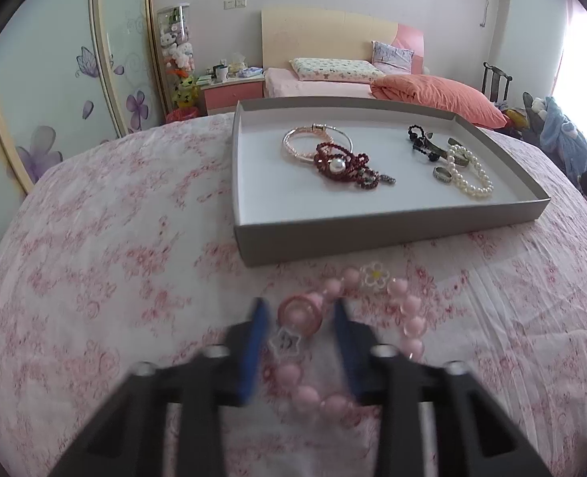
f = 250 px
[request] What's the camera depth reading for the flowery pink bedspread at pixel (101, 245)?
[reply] 15.6 centimeters
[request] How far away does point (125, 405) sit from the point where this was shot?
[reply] 4.8 centimeters
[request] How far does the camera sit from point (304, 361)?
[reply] 11.0 centimeters
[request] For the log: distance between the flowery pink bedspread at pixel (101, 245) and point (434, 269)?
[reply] 25.1 centimeters
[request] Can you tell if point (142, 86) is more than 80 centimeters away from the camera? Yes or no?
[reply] yes
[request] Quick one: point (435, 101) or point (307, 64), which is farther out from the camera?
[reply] point (307, 64)
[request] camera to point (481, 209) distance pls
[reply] 14.0 centimeters
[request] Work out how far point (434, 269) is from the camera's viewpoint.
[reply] 14.5 centimeters
